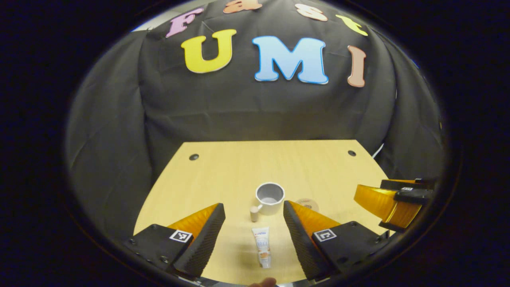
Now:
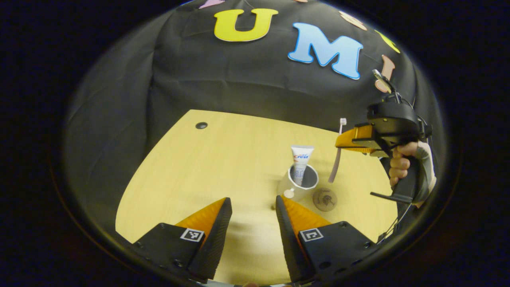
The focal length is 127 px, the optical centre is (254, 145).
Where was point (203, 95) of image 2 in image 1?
[193, 129]
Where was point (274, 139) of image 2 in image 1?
[254, 159]
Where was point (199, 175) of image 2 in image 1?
[191, 194]
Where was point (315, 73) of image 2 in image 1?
[283, 88]
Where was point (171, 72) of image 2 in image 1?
[164, 111]
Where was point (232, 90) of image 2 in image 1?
[214, 121]
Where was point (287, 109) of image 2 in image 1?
[265, 129]
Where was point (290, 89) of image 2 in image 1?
[262, 110]
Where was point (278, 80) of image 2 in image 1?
[250, 105]
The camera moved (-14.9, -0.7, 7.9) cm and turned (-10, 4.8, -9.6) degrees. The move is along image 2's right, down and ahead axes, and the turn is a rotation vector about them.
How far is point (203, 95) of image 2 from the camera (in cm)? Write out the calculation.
Same point in image 1: (193, 129)
Lens distortion: too large to triangulate
Estimated depth ≈ 66.3 cm
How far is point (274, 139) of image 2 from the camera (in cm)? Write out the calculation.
Same point in image 1: (254, 159)
Lens distortion: small
With the camera's turn undone = (254, 159) rotated by (10, -4.8, 9.6) degrees = (243, 136)
Disparity in x = 243 - 274 = -31 px
Pixels from centre = 243 - 254 = -11 px
Depth = (focal length × move right - pixels from centre × move ahead) / disparity = (127 × (-14.9) - (-11) × 7.9) / (-31) = (-1892.3 - (-86.9)) / (-31) = -1805.4 / (-31) = 58.2 cm
